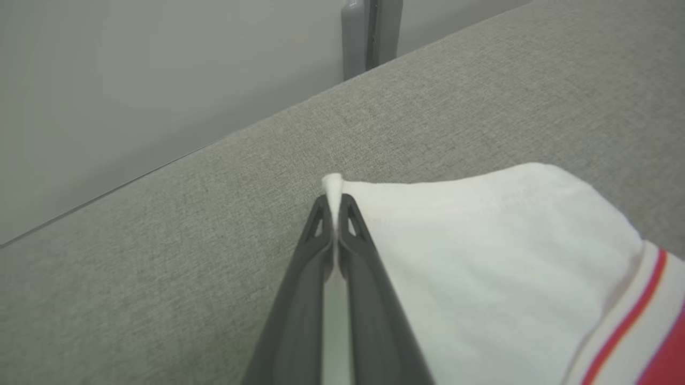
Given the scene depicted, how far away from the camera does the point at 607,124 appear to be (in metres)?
0.127

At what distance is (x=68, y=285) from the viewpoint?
0.111 m

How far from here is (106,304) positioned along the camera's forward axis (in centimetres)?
10.5

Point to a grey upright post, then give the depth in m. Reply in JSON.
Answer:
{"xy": [373, 32], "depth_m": 0.408}

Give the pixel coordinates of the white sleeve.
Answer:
(481, 241)

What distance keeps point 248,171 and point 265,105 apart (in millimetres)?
353

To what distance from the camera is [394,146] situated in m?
0.131

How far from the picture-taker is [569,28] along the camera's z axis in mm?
172

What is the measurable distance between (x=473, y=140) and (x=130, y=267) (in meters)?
0.171

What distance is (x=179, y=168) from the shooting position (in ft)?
0.463

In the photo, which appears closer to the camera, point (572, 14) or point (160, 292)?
point (160, 292)

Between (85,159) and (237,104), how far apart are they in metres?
0.250

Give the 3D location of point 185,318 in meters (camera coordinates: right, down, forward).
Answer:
(-0.062, 0.051, 0.100)

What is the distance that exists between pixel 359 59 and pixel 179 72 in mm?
276

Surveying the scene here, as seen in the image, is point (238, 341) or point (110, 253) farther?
point (110, 253)

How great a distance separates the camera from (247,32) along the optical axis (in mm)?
333

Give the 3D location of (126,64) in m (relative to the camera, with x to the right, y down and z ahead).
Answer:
(-0.265, -0.150, 0.303)

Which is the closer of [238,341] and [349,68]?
[238,341]

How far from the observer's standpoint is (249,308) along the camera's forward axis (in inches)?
3.94
